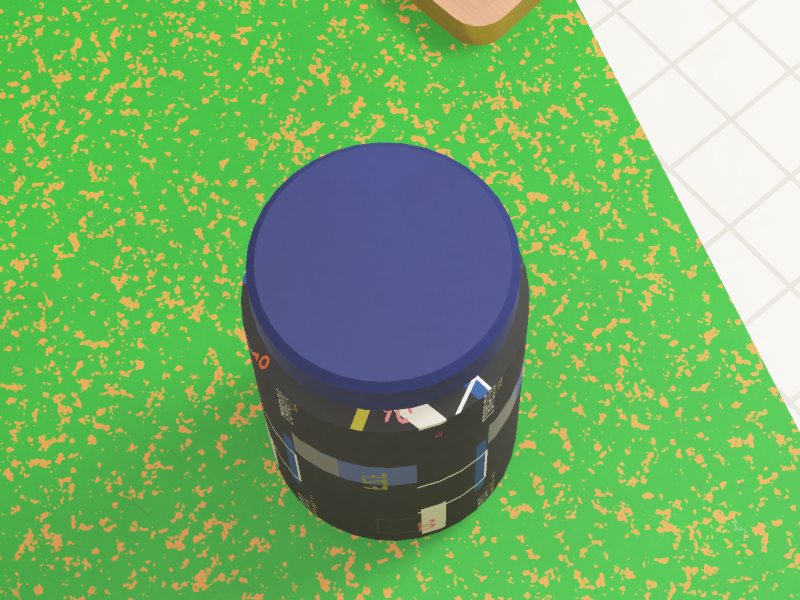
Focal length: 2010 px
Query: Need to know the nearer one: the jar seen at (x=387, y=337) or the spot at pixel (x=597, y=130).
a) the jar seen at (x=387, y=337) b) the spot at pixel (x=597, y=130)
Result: a
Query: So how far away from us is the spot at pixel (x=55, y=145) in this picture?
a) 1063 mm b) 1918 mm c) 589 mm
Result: c
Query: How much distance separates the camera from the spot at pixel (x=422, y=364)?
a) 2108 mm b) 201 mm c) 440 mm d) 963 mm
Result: c
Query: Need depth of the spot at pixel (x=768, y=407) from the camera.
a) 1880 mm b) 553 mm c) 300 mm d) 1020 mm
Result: b
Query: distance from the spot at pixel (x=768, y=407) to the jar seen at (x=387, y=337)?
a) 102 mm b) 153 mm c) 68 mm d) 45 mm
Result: b
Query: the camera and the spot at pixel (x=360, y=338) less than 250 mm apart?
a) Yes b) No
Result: b
